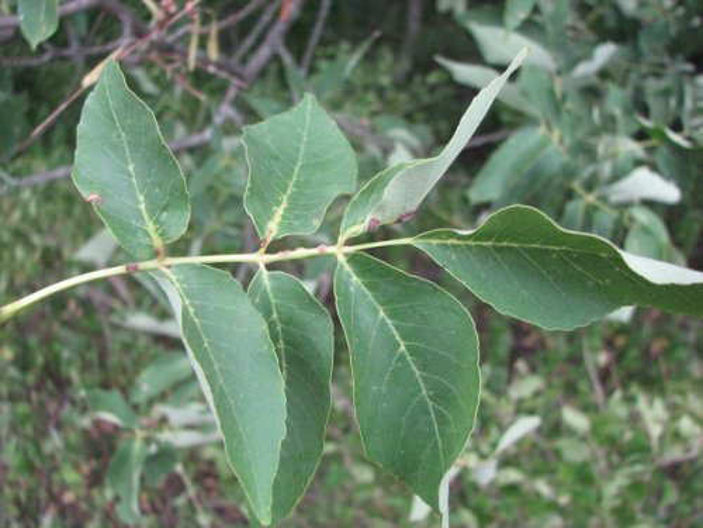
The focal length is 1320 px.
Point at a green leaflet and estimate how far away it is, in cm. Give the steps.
Position in the image: (408, 369)
Edges: (380, 262), (436, 507)
Size in pixels = sqrt((436 - 380)**2 + (507 - 262)**2) = 251 px
Real size ~ 8.7 cm
Distance from the camera = focal length * real size / size in pixels = 1320 * 8.7 / 251 = 45.8 cm
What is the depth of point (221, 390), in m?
0.437
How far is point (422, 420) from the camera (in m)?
0.454
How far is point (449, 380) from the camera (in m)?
0.454
